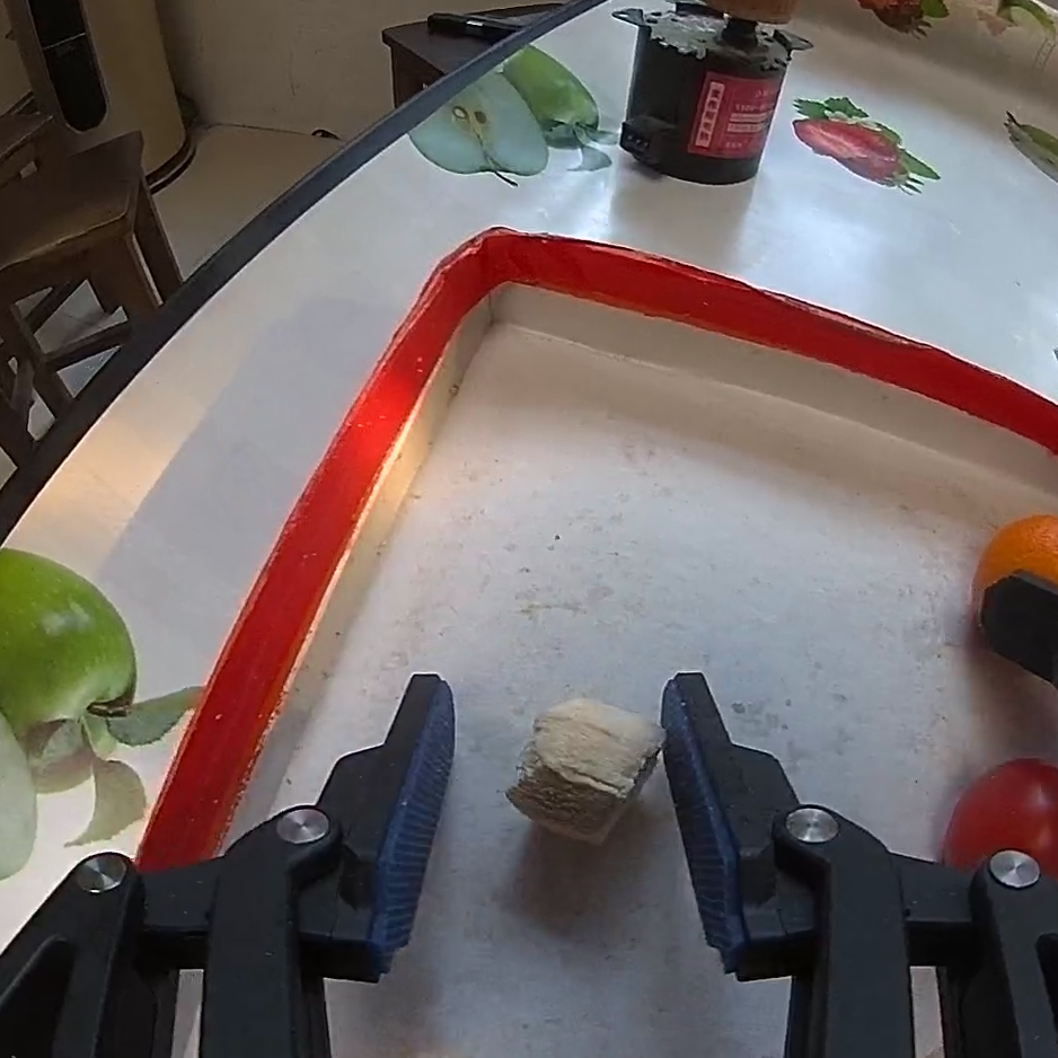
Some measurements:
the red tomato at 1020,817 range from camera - 3.9 in
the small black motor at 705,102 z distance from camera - 8.3 in
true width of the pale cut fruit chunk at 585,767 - 0.8 in
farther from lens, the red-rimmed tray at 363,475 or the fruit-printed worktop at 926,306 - The fruit-printed worktop
